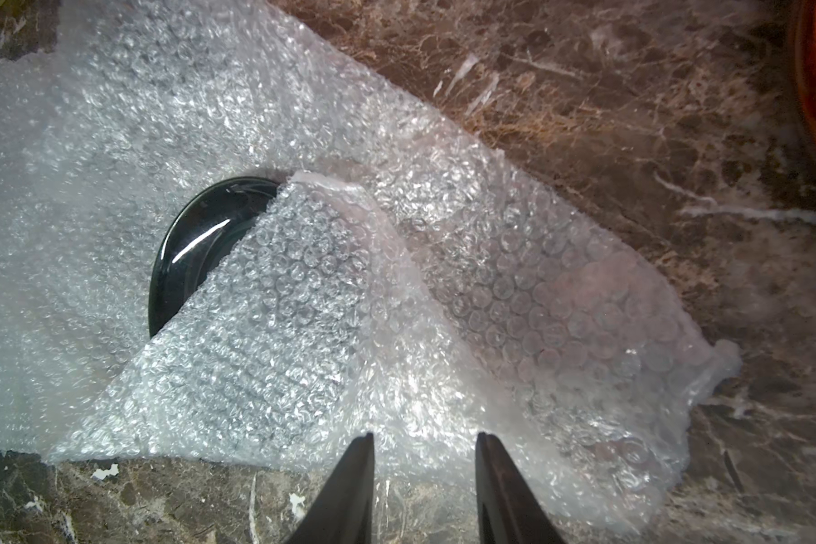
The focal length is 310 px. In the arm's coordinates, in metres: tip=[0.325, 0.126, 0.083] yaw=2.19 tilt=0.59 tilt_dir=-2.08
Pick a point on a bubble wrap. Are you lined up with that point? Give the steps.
Bubble wrap: at (319, 306)
Spot straight below the gripper: (453, 398)
Error right in the image ≈ -0.068 m
Error up in the image ≈ 0.041 m
Image right, in the arm's axes = (cos(yaw), sin(yaw)) = (cos(2.19), sin(2.19)) = (-0.580, 0.814)
Image up, in the arm's axes = (-sin(yaw), cos(yaw)) = (-0.814, -0.580)
Move = error right × image right + error up × image up = -0.068 × (-0.580, 0.814) + 0.041 × (-0.814, -0.580) = (0.006, -0.079) m
Goal = tip + move = (0.325, 0.126) + (0.006, -0.079) = (0.331, 0.047) m
Distance to move = √(0.006² + (-0.079)²) = 0.079 m
Lined up (within 0.02 m)? 0.079 ≥ 0.02, so no
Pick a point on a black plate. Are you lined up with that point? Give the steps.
Black plate: at (196, 245)
Spot straight below the gripper: (453, 398)
Error right in the image ≈ -0.152 m
Error up in the image ≈ 0.075 m
Image right, in the arm's axes = (cos(yaw), sin(yaw)) = (cos(2.19), sin(2.19)) = (-0.580, 0.814)
Image up, in the arm's axes = (-sin(yaw), cos(yaw)) = (-0.814, -0.580)
Move = error right × image right + error up × image up = -0.152 × (-0.580, 0.814) + 0.075 × (-0.814, -0.580) = (0.027, -0.167) m
Goal = tip + move = (0.325, 0.126) + (0.027, -0.167) = (0.352, -0.041) m
Distance to move = √(0.027² + (-0.167)²) = 0.169 m
Lined up (within 0.02 m)? 0.169 ≥ 0.02, so no
